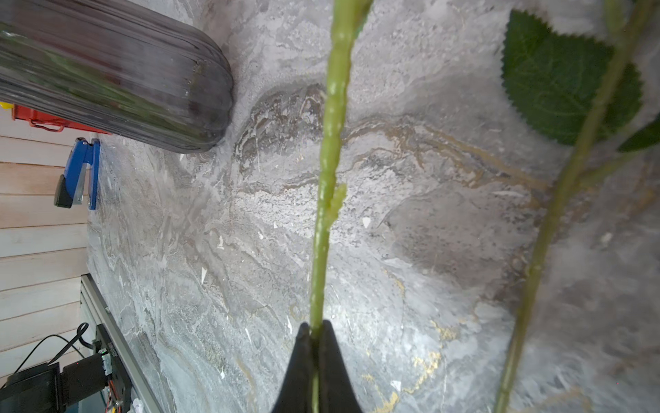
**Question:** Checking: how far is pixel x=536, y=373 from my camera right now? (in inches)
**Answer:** About 3.7 inches

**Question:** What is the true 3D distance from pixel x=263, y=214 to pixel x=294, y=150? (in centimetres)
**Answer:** About 5.7 centimetres

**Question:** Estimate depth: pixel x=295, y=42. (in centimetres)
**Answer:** About 16.8 centimetres

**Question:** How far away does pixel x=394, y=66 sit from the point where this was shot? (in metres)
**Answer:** About 0.127 metres

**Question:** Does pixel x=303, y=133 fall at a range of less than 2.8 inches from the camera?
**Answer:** No

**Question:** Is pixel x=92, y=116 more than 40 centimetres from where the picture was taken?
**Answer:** No

